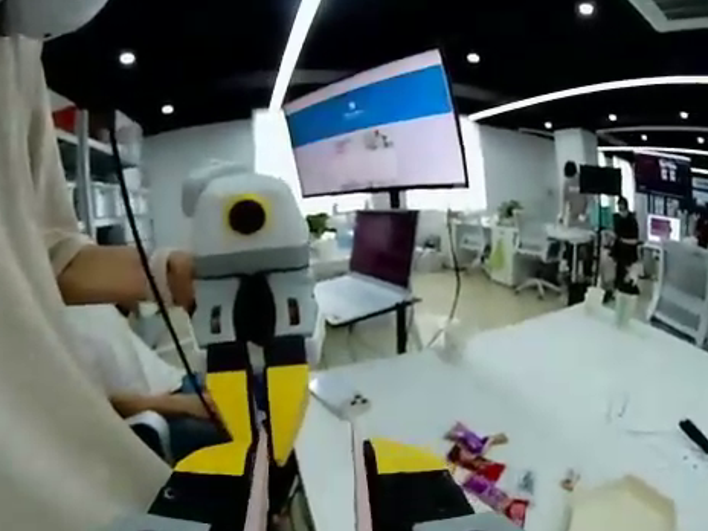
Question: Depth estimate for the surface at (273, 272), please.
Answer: 0.21 metres

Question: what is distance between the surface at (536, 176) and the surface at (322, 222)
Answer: 4.83 metres

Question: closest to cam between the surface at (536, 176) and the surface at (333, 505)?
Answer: the surface at (333, 505)

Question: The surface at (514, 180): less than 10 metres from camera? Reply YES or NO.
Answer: YES

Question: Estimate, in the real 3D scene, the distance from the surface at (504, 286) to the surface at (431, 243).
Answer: 1.58 metres

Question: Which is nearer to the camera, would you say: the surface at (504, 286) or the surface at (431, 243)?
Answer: the surface at (504, 286)

